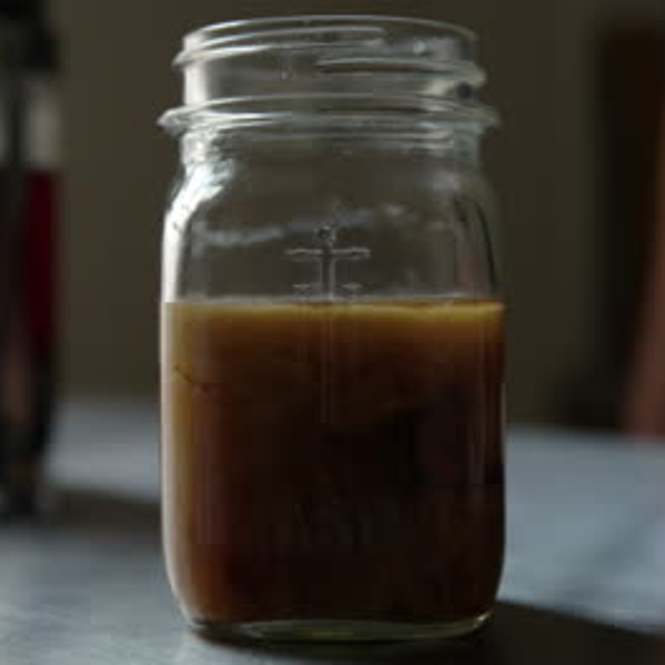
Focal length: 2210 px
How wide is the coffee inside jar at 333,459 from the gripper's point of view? ~7.1 cm.
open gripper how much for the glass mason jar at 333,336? ~7.3 cm.
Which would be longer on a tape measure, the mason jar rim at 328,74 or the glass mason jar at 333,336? The glass mason jar.
